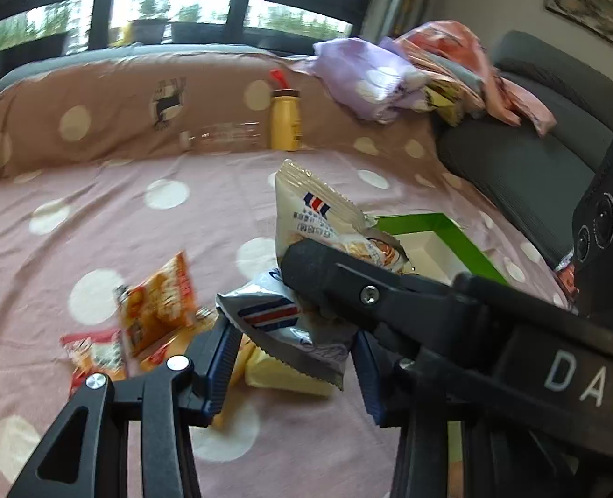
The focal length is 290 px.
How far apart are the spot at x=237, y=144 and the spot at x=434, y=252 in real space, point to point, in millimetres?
416
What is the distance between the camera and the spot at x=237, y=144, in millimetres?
536
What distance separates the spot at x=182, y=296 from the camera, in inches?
8.7
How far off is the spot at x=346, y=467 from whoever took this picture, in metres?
0.181
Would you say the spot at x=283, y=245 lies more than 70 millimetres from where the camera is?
Yes
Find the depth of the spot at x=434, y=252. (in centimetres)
40.9
